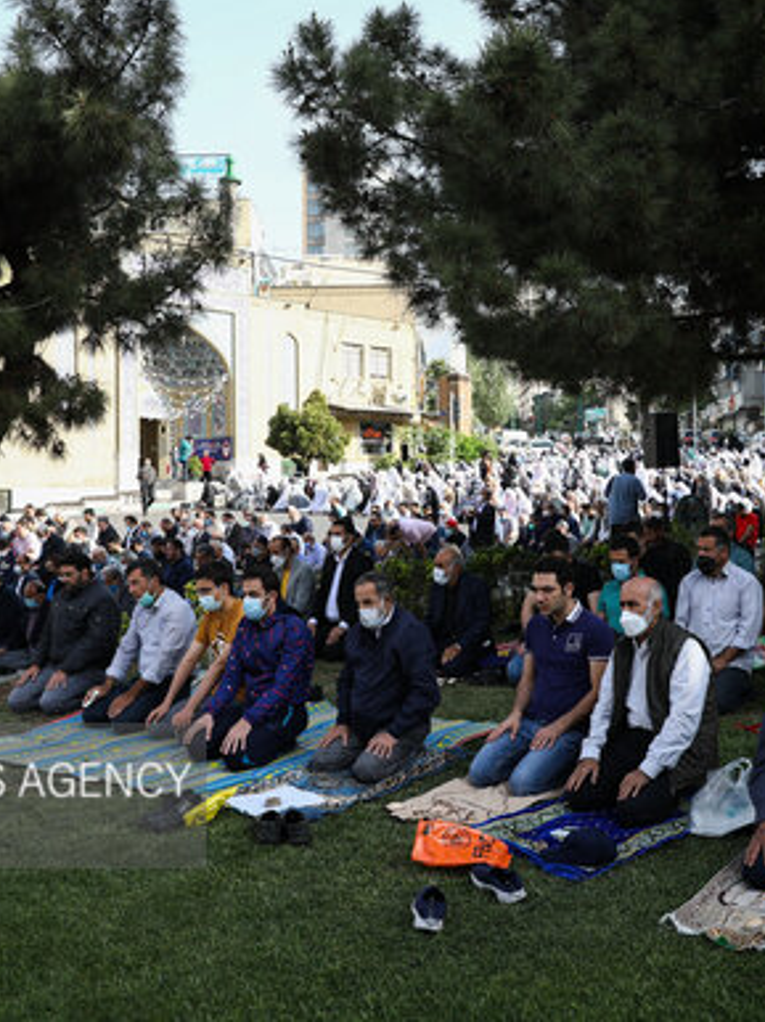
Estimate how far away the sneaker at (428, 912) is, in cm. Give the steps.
Edge pixels: (428, 884), (428, 934)
True size across the line of sight ≈ 18.8 cm
Apparent size = 934 - 884 = 50 px
Focal length ≈ 1170 px
Distance = focal length * true size / apparent size = 1170 * 18.8 / 50 = 439.9 cm
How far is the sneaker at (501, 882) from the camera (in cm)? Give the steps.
Edge pixels: (470, 880), (526, 889)
True size across the line of sight ≈ 23.1 cm
Apparent size = sqrt((526 - 470)^2 + (889 - 880)^2) = 57 px
Distance = focal length * true size / apparent size = 1170 * 23.1 / 57 = 474.2 cm
